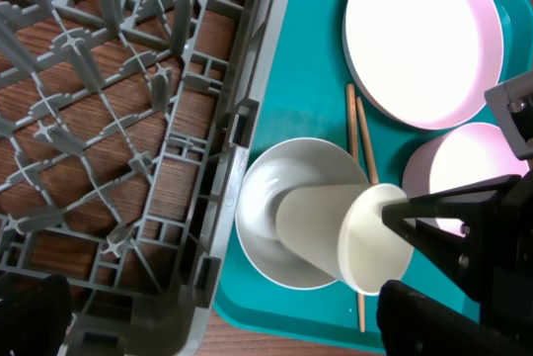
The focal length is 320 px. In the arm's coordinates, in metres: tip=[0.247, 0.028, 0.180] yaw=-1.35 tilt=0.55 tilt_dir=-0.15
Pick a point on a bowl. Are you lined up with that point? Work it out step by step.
Bowl: pixel (305, 162)
Going straight down, the gripper lands at: (177, 229)
Error right in the picture ≈ 0.111 m
Error up in the picture ≈ 0.059 m
Picture right, in the arm's axes = (cos(yaw), sin(yaw)) = (cos(-1.35), sin(-1.35)) = (0.219, -0.976)
Picture up, in the arm's axes = (-sin(yaw), cos(yaw)) = (0.976, 0.219)
Move = error right · picture right + error up · picture up = 0.111 · (0.219, -0.976) + 0.059 · (0.976, 0.219) = (0.082, -0.095) m
Goal = tip + move = (0.247, 0.028) + (0.082, -0.095) = (0.329, -0.067) m
Distance to move = √(0.082² + (-0.095)²) = 0.125 m
Lined up (within 0.02 m)? 0.125 ≥ 0.02, so no
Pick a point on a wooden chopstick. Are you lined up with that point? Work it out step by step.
Wooden chopstick: pixel (353, 129)
Going straight down, the gripper lands at: (177, 229)
Error right in the picture ≈ 0.168 m
Error up in the picture ≈ 0.096 m
Picture right, in the arm's axes = (cos(yaw), sin(yaw)) = (cos(-1.35), sin(-1.35)) = (0.219, -0.976)
Picture up, in the arm's axes = (-sin(yaw), cos(yaw)) = (0.976, 0.219)
Move = error right · picture right + error up · picture up = 0.168 · (0.219, -0.976) + 0.096 · (0.976, 0.219) = (0.130, -0.143) m
Goal = tip + move = (0.247, 0.028) + (0.130, -0.143) = (0.377, -0.115) m
Distance to move = √(0.130² + (-0.143)²) = 0.193 m
Lined up (within 0.02 m)? 0.193 ≥ 0.02, so no
